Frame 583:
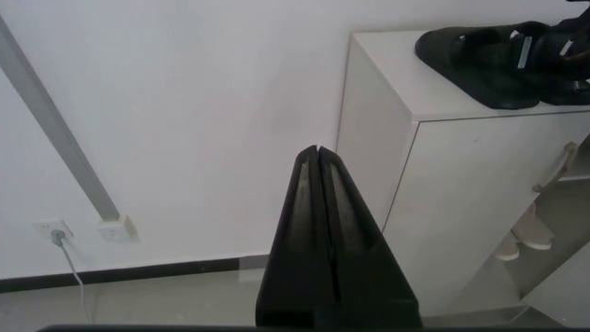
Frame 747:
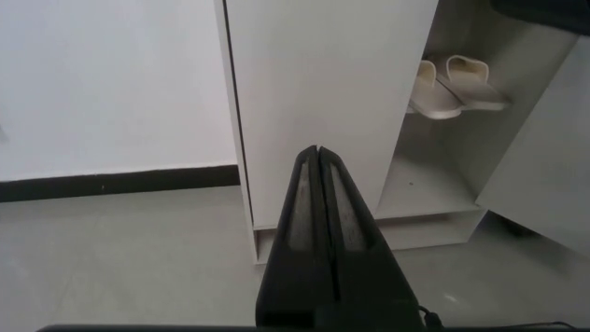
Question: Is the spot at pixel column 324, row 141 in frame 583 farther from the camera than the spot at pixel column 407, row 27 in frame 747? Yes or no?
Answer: yes

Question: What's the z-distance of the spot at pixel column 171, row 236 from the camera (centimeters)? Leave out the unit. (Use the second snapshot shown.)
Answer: 68.3

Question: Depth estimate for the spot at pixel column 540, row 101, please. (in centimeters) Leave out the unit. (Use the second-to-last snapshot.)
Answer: 33.8

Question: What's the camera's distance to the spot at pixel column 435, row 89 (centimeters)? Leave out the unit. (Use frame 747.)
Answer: 52.4

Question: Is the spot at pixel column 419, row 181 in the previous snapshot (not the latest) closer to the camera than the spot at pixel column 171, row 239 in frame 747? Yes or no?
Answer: yes

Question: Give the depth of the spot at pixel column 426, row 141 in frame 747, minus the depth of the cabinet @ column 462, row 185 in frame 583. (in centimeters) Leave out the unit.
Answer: 34.9

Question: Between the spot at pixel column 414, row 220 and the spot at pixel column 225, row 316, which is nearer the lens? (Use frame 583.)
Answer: spot at pixel column 414, row 220

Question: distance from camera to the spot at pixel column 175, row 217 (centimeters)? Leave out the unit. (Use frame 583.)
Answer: 76.5

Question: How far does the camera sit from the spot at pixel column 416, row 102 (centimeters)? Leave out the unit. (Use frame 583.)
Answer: 33.1

